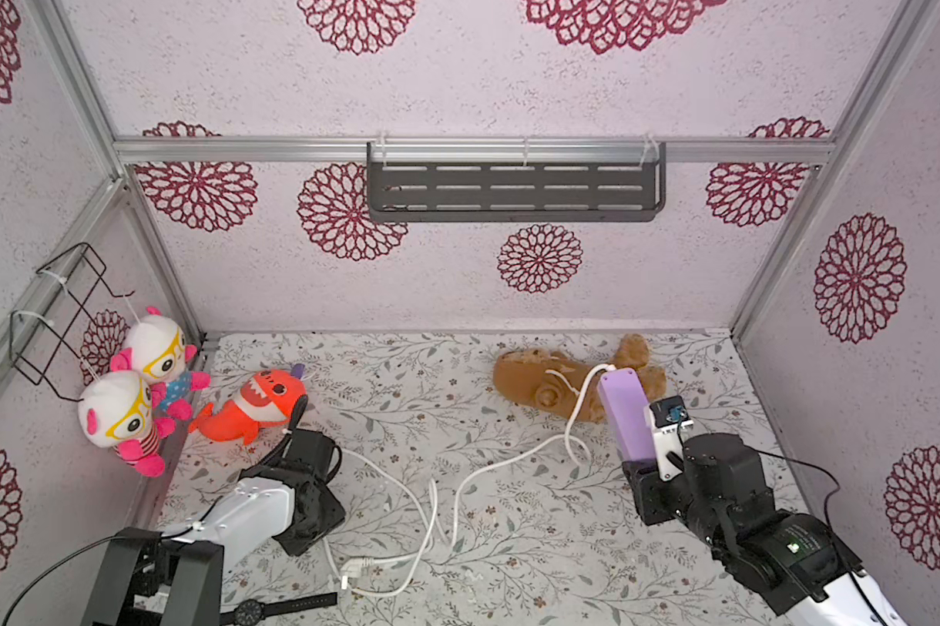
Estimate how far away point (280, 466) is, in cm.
75.4
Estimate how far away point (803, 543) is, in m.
0.505
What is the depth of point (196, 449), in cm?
105.7
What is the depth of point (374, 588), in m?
0.889
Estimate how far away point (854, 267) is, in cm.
94.4
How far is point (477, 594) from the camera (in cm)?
88.5
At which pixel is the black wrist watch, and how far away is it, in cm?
(248, 613), 86.1 cm
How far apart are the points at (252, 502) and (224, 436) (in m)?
0.498
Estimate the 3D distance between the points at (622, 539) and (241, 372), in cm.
79.8
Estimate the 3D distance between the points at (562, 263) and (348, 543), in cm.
68.3
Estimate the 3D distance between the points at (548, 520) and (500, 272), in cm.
51.1
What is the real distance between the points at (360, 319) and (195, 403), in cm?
38.2
